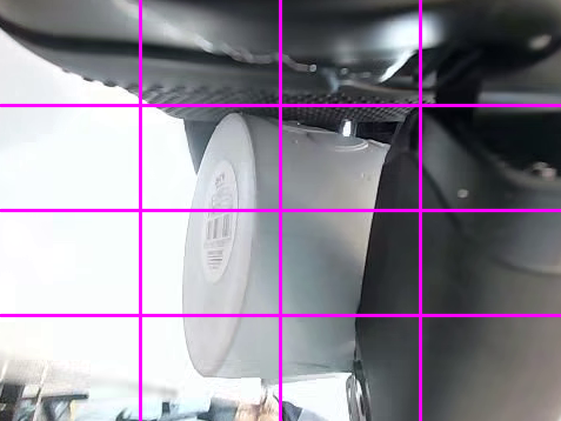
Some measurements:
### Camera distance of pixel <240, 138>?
around 80 millimeters

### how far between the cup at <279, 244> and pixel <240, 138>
around 26 millimeters

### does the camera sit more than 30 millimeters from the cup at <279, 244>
yep

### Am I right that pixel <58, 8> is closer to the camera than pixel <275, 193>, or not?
yep

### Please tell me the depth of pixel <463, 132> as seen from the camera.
around 47 millimeters

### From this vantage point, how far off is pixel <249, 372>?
around 74 millimeters

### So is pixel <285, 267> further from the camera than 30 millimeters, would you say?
yep

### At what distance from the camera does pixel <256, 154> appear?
around 74 millimeters

